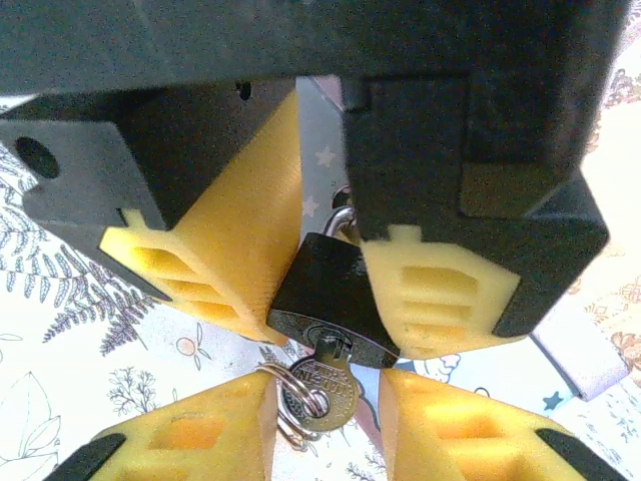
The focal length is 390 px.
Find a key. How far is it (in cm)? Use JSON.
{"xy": [324, 371], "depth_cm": 8.5}
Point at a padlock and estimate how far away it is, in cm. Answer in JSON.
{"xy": [324, 295], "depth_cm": 9.1}
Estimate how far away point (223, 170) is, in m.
0.067
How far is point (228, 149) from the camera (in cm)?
6.6
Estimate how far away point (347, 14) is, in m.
0.026
